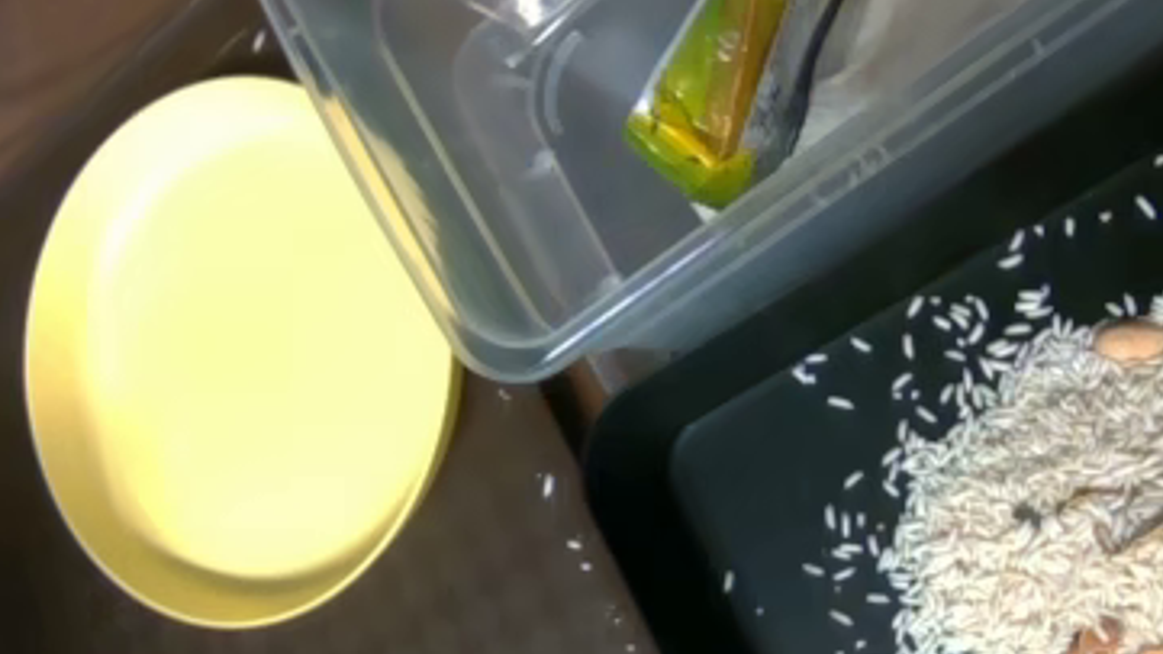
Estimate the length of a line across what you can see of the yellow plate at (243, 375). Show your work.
True size ≈ 18.1 cm
Opposite edges: (98, 153), (343, 585)
Size in the image = √((343 - 98)² + (585 - 153)²) = 497 px
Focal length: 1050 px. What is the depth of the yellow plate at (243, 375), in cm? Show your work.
Depth = focal length × true size / size in the image = 1050 × 18.1 / 497 = 38.2 cm
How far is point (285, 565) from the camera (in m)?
0.37
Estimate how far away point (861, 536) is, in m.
0.30
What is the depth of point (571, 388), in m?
0.33
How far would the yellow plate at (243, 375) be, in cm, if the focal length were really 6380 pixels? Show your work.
Depth = focal length × true size / size in the image = 6380 × 18.1 / 497 = 232.4 cm
